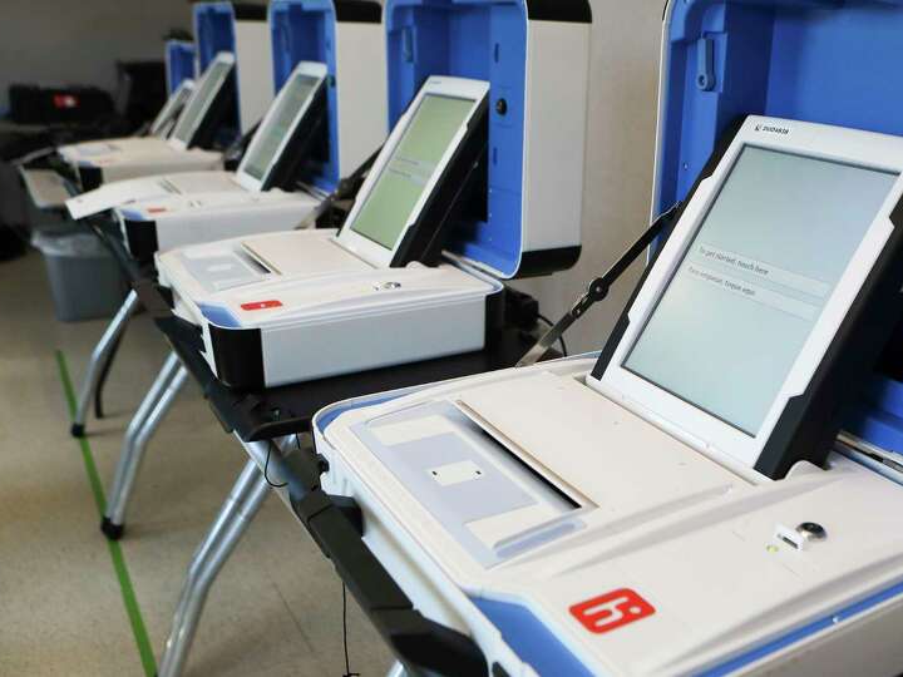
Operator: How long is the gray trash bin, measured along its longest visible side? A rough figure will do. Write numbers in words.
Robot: Thirty-three centimetres.
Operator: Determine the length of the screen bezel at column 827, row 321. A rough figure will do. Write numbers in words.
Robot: Thirty-seven centimetres.
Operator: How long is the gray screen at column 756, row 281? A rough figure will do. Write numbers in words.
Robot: Twenty-nine centimetres.
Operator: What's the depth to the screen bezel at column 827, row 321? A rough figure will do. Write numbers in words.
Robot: One hundred thirteen centimetres.
